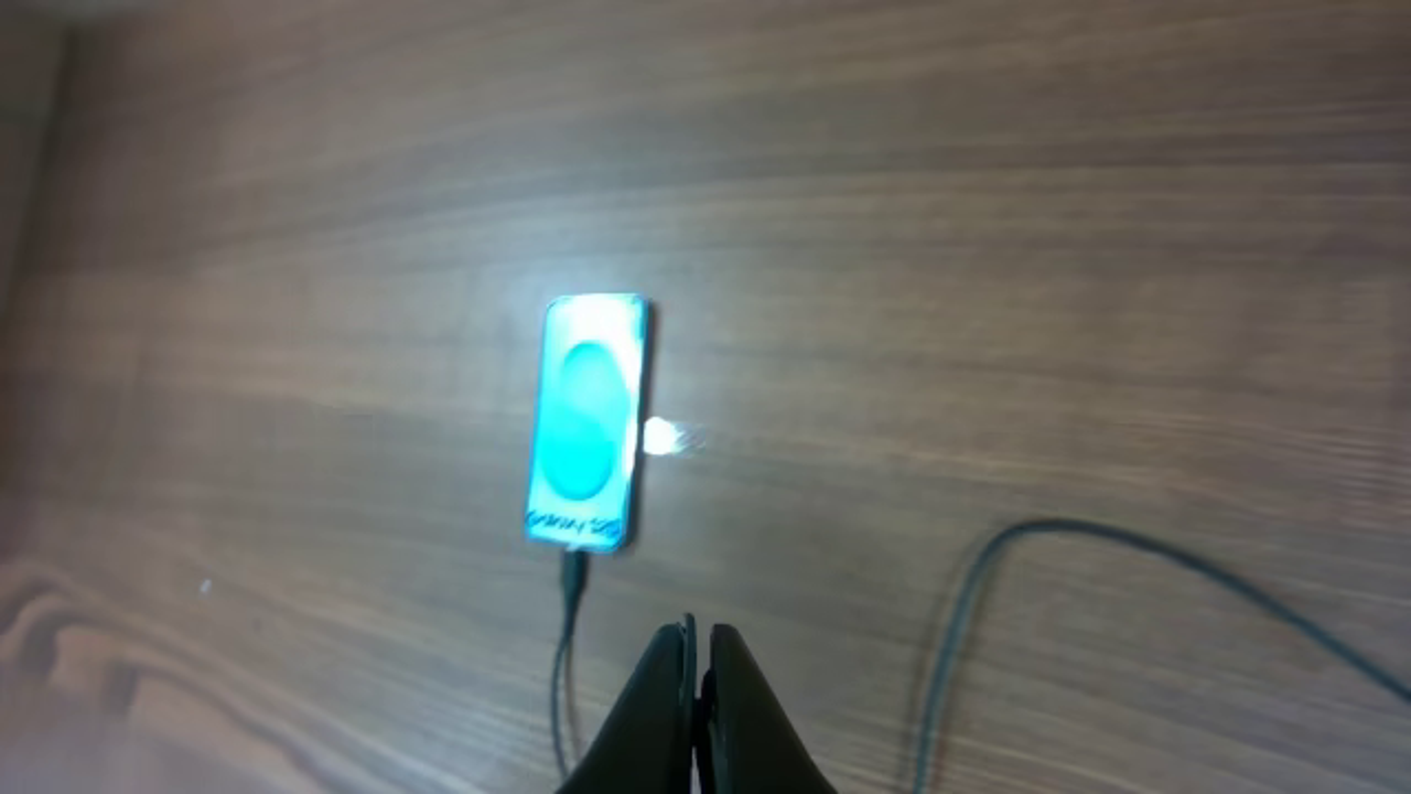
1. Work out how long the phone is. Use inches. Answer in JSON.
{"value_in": 5.9}
